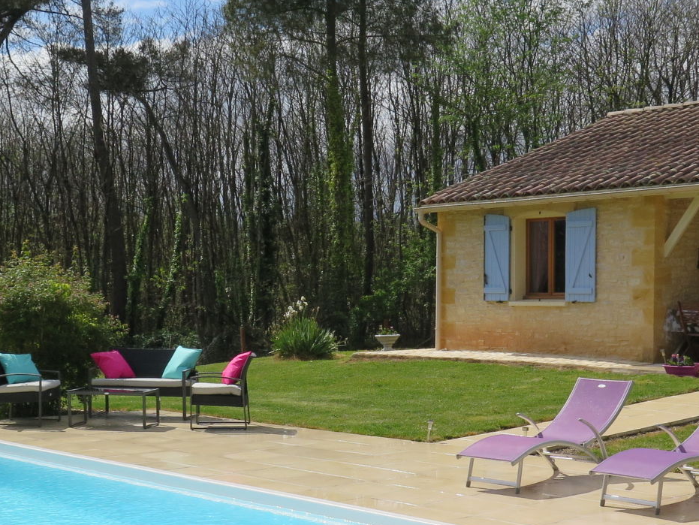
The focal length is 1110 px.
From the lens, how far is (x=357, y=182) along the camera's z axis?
73.3ft

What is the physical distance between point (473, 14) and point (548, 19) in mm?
1520

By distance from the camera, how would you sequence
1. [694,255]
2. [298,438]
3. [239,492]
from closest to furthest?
[239,492] → [298,438] → [694,255]

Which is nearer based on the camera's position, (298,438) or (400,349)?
(298,438)

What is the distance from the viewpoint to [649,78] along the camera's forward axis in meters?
23.6

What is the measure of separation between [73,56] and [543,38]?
930 cm

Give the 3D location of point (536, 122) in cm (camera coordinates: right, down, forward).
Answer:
(373, -276, 2262)

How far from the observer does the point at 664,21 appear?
23907mm

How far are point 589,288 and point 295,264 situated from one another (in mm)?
7250

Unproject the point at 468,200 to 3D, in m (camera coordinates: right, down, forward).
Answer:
(1.86, -0.95, 17.58)

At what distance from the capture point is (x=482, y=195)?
17.4 m

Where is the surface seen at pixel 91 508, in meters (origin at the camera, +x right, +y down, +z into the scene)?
(-1.90, 1.81, 8.00)

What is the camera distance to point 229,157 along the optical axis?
69.4 feet

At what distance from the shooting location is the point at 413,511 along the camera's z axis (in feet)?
23.1

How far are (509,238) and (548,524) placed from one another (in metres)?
11.0

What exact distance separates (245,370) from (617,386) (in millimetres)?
4232

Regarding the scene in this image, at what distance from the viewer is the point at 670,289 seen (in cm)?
1567

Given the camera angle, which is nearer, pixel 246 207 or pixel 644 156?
pixel 644 156

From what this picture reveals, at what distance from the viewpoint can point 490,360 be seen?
16.2 m

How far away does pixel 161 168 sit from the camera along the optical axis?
20983mm

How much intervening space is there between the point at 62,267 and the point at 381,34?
737 centimetres

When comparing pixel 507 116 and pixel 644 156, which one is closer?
pixel 644 156

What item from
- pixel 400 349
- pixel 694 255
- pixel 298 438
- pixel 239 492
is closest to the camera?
pixel 239 492
